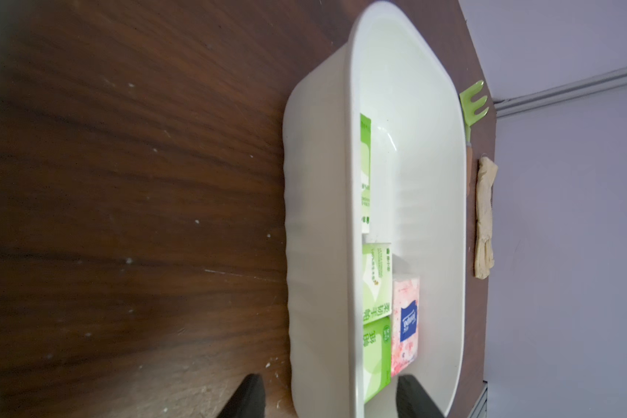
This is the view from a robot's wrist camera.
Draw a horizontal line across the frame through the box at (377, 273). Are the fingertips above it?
no

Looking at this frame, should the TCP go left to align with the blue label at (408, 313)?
no

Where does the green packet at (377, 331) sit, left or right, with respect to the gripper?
right

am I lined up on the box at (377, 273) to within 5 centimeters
yes

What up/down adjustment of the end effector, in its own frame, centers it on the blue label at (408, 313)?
6.4 centimeters down

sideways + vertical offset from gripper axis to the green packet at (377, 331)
2.9 centimeters right / 5.0 centimeters down

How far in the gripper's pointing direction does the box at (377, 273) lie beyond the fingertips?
8.2 centimeters

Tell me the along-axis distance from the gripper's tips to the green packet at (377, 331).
6.8 centimeters

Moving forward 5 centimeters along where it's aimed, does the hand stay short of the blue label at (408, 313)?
yes

